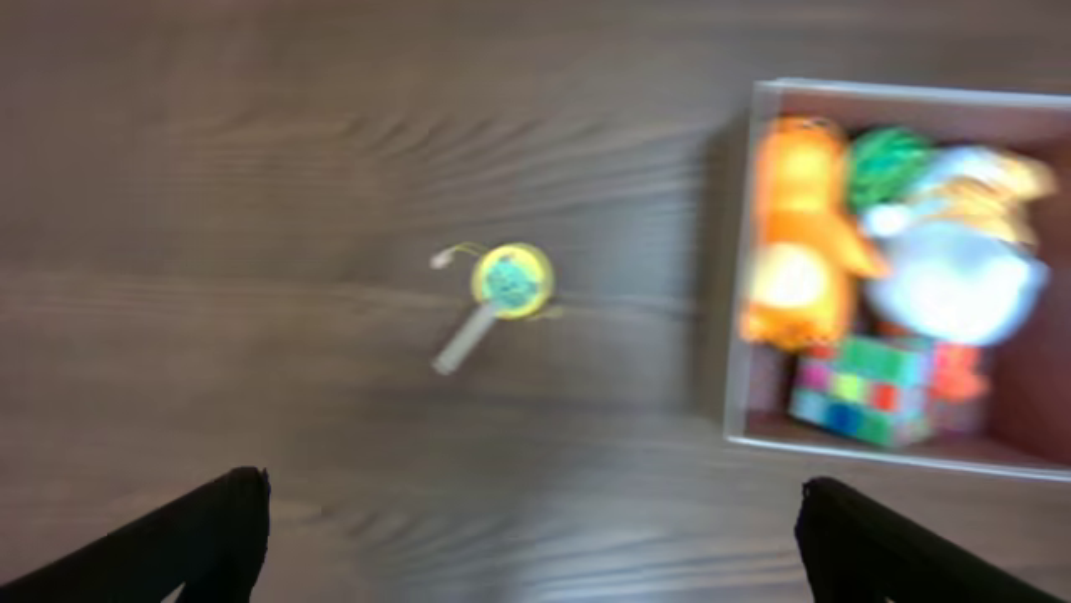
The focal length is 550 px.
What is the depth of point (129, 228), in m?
0.405
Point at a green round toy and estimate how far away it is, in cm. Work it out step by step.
Location: (891, 149)
Opposite edges: (891, 128), (891, 201)
Apparent size = 201 - 128 = 73 px
Real size ~ 4.5 cm
Depth = focal length * real size / apparent size = 550 * 4.5 / 73 = 33.9 cm
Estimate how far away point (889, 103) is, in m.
0.295
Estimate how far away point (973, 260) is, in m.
0.297
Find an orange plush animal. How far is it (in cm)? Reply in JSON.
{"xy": [812, 253], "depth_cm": 30.3}
